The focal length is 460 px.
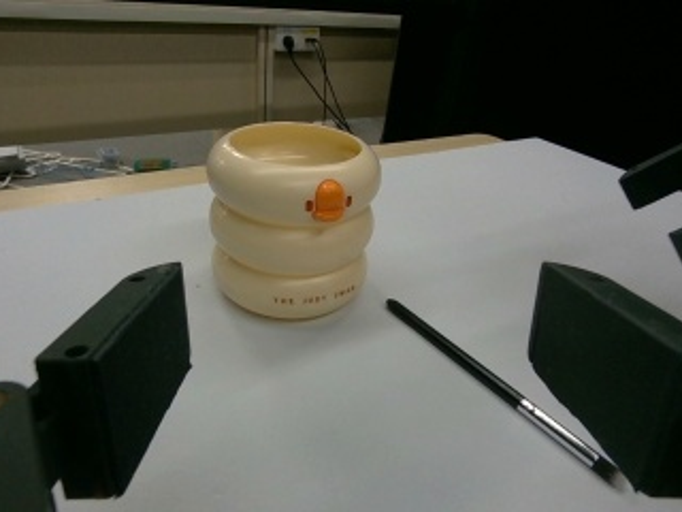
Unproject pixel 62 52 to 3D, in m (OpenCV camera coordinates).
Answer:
(-0.572, -0.418, 0.923)

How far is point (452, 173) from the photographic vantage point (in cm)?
46.3

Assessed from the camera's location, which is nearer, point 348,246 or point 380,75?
point 348,246

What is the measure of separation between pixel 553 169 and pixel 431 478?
1.107ft

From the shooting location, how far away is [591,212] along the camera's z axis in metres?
0.386

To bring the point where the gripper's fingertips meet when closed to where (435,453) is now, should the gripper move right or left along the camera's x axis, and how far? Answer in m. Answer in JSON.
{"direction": "right", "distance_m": 0.039}

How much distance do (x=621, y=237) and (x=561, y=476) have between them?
0.240 m

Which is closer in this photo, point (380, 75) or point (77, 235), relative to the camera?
point (77, 235)

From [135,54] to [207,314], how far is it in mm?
871

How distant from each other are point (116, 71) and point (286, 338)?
93.5 cm

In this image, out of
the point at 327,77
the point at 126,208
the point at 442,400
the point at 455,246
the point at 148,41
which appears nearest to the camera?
the point at 442,400

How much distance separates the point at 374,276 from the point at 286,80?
1011 millimetres

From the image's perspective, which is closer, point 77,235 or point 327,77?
point 77,235

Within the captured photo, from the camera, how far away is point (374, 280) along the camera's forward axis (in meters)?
0.345

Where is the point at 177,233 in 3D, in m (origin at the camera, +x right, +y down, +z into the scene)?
(-0.164, -0.022, 0.458)

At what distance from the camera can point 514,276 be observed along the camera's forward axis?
0.311m

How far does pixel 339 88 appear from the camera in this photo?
1.317 meters

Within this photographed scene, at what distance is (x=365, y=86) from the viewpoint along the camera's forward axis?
4.455 ft

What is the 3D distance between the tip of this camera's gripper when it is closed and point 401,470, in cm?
13.7

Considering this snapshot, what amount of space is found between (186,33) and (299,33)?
282 mm

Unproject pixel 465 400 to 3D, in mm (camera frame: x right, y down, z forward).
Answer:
(63, 73, 238)

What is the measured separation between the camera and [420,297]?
314 mm

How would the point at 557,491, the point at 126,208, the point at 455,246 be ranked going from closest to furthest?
the point at 557,491, the point at 455,246, the point at 126,208

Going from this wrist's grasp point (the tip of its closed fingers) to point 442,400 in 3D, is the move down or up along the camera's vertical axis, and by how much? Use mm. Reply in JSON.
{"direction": "down", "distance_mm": 67}

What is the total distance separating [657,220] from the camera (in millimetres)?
414

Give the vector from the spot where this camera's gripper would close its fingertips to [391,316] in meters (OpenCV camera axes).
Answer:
(0.027, 0.032, 0.191)

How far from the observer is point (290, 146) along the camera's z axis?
319 millimetres
